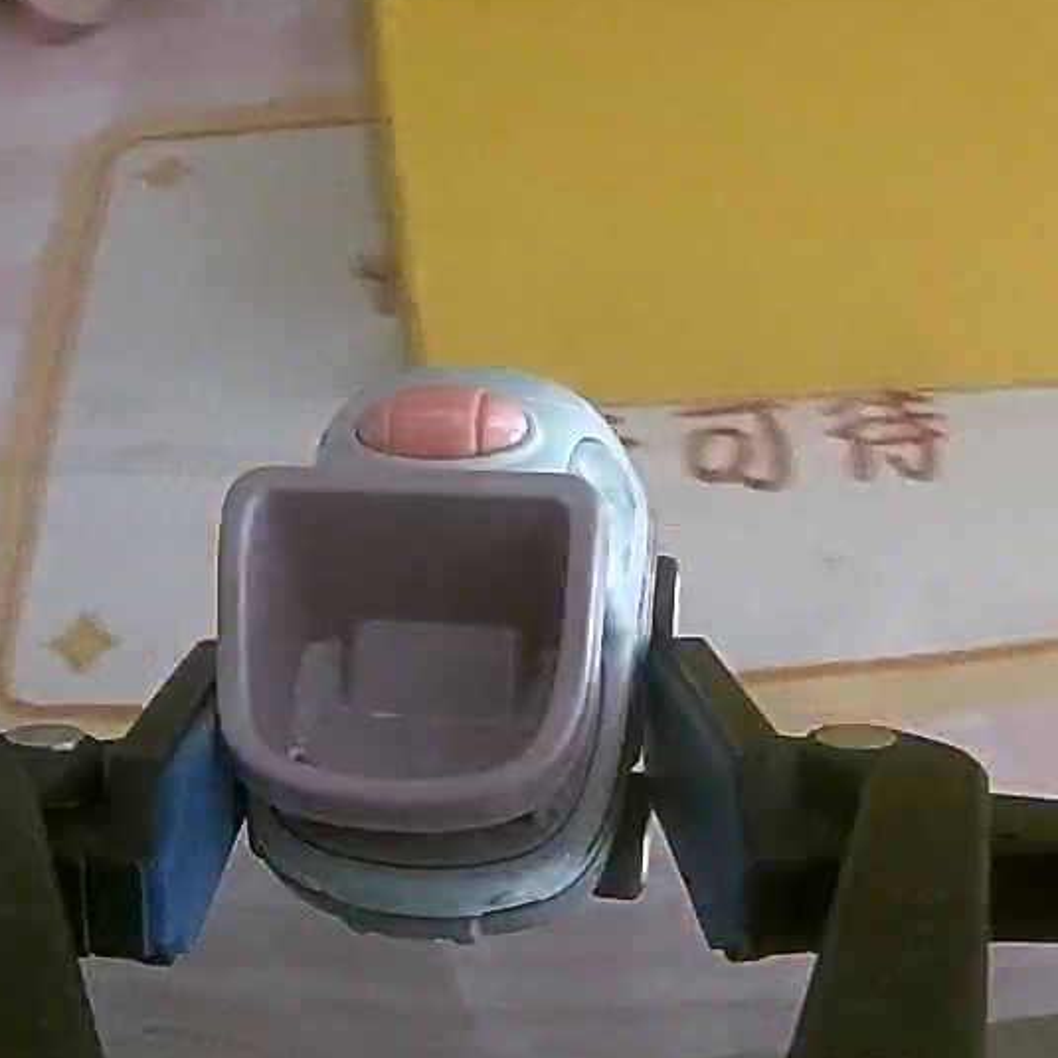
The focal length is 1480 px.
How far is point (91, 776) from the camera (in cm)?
10.3
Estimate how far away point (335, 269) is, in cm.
38.6
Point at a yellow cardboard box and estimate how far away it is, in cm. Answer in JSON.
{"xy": [847, 0], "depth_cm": 25.9}
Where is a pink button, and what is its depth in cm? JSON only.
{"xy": [430, 420], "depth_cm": 14.0}
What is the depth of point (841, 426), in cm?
33.5
